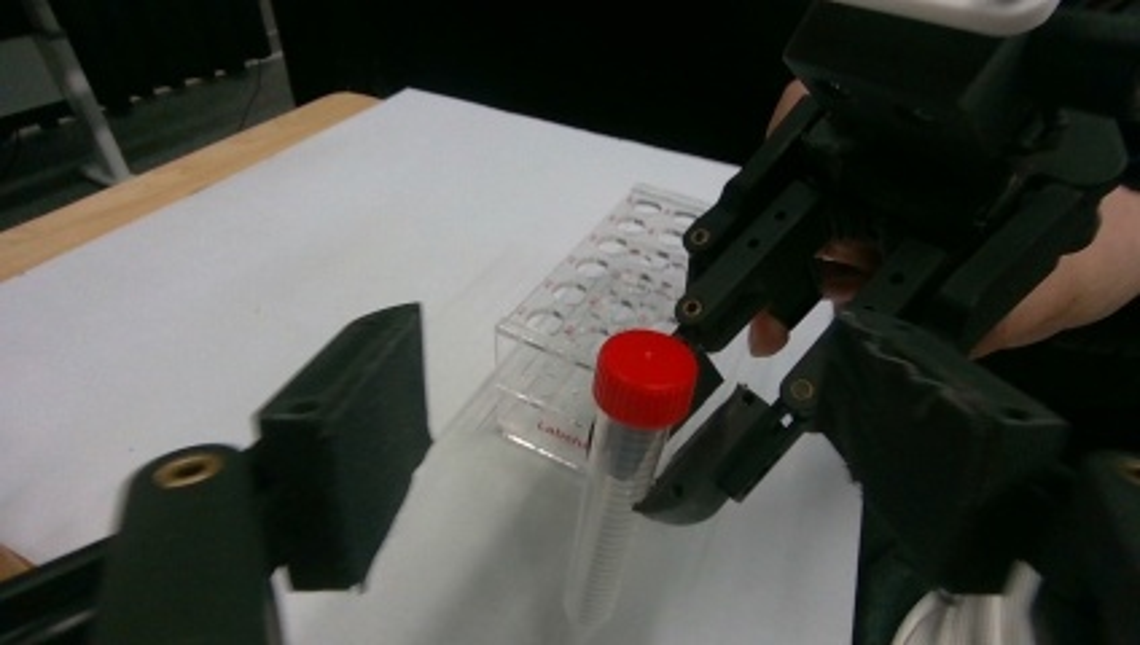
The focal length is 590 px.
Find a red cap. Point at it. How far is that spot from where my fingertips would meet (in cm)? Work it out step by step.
Where the fingertips would meet: at (619, 362), depth ≈ 11.4 cm
Red cap: at (646, 364), depth ≈ 12.0 cm
Forward = object depth − fingertip depth = 12.0 − 11.4 = 0.6 cm
Right of the fingertips ≈ 0.6 cm
Down from the fingertips ≈ 0.1 cm
Total distance = √(forward² + right² + down²) = √(0.6² + 0.6² + 0.1²) = 0.9 cm
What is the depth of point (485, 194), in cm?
47.7
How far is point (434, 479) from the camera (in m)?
0.274
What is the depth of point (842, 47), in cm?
13.0
